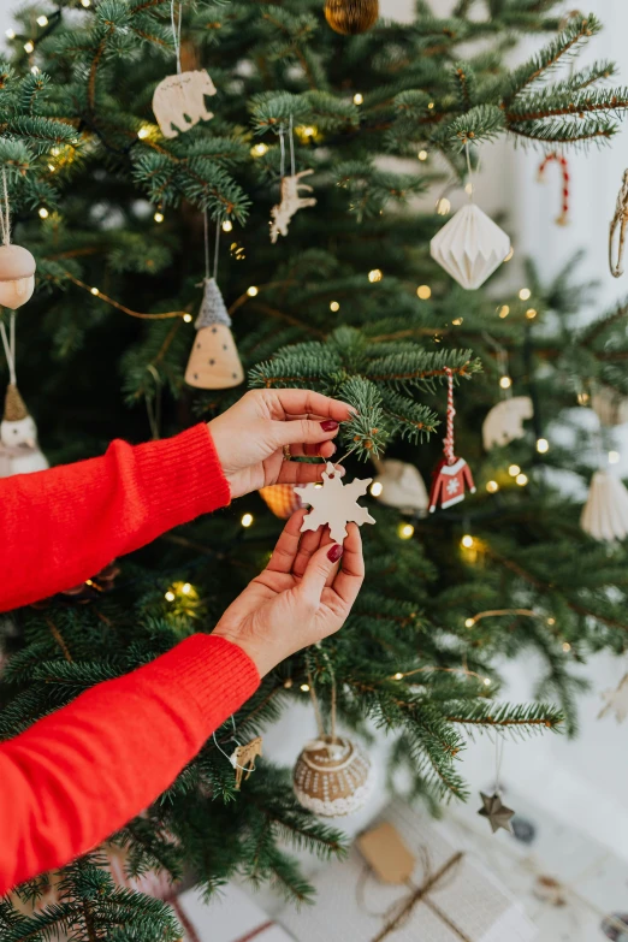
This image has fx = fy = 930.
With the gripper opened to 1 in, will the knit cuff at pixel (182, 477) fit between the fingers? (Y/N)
N
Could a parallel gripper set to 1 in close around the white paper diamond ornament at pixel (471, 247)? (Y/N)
N
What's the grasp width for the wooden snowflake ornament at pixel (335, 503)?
2.4 in
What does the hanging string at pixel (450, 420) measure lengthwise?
3.4 in
